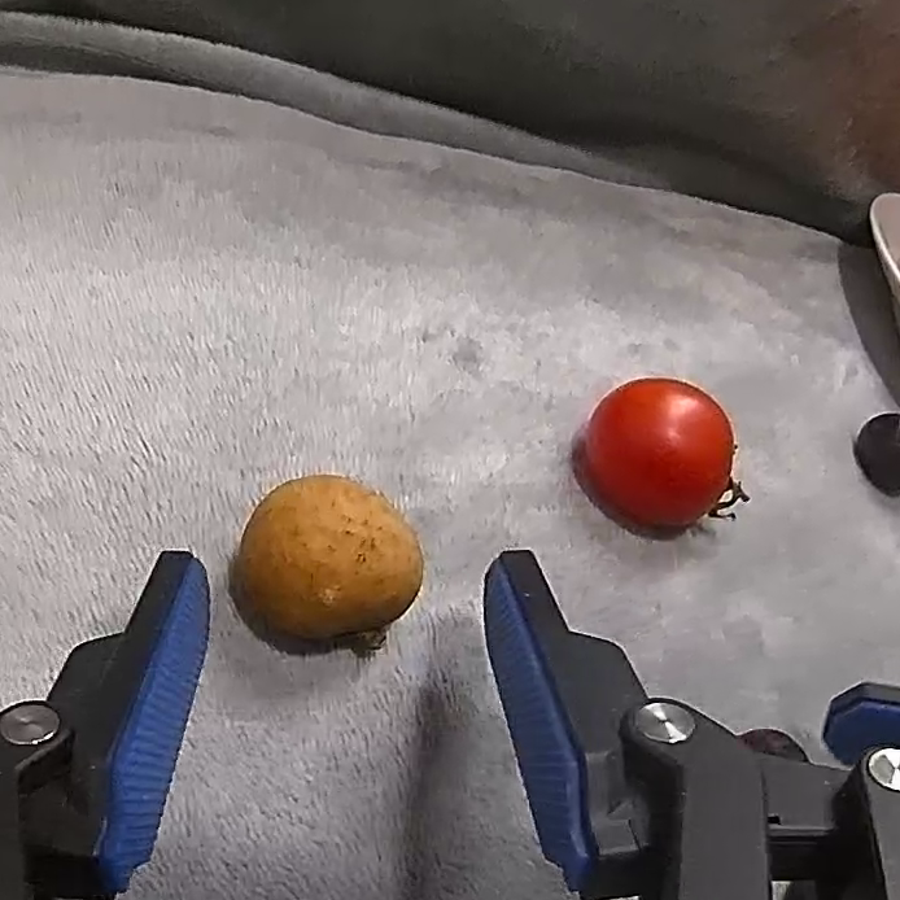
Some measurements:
Moving the red tomato at pixel (658, 450) horizontally to reach the brown speckled fruit at pixel (327, 577): right or left?
Options: left | right
-> left
Is the brown speckled fruit at pixel (327, 577) under 0.065 m across?
Options: Yes | No
-> Yes
